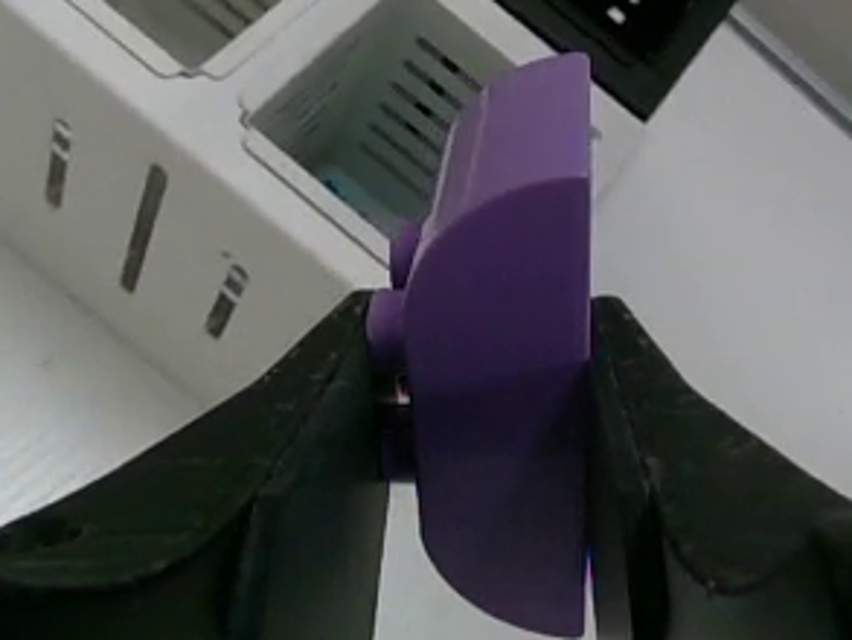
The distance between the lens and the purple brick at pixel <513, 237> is 11.1 centimeters.
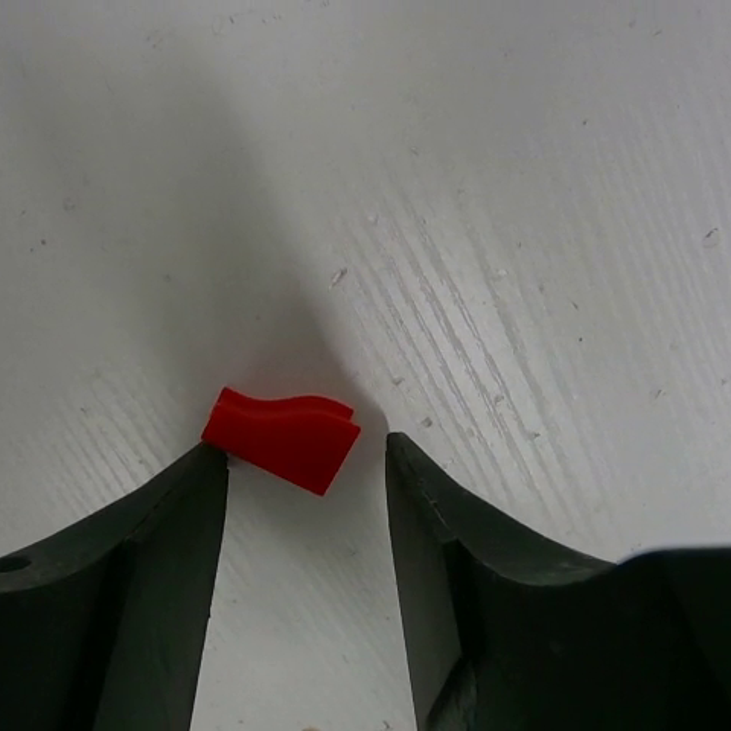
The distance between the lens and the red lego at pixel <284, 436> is 14.0 centimeters.
